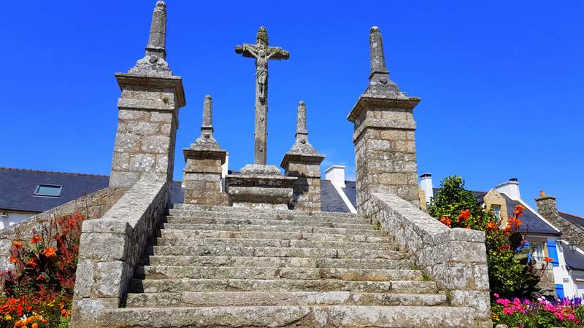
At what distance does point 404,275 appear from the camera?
5.14m

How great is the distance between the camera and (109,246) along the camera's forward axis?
13.5ft

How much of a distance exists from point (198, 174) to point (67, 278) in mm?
5648

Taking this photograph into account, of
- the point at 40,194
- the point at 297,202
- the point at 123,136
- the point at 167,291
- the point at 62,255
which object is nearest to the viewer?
the point at 167,291

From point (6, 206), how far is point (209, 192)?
11.4 metres

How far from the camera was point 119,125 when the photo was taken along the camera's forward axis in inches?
276

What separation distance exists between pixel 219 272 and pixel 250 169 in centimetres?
343

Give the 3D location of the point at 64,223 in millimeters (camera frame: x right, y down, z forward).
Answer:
(-3012, 788, 5711)

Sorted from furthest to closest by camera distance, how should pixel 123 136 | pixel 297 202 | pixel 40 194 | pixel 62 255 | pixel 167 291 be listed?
pixel 40 194
pixel 297 202
pixel 123 136
pixel 62 255
pixel 167 291

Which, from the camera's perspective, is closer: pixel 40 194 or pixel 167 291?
pixel 167 291

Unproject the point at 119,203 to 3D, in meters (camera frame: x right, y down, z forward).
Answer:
(-2.10, 0.48, 5.25)

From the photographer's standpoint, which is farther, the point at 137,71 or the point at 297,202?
the point at 297,202

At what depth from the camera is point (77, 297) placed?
3.95m

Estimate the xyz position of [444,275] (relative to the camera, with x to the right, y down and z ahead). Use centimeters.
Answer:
(168, 124, 476)

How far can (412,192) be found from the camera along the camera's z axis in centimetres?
738

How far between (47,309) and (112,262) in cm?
115

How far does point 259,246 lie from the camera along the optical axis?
18.2ft

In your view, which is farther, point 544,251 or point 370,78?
point 544,251

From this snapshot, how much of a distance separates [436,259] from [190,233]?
10.1ft

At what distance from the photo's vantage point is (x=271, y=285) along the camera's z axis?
4629 millimetres

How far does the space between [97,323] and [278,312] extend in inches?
63.6

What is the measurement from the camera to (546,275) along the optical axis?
40.0 ft

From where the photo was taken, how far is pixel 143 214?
16.2 ft
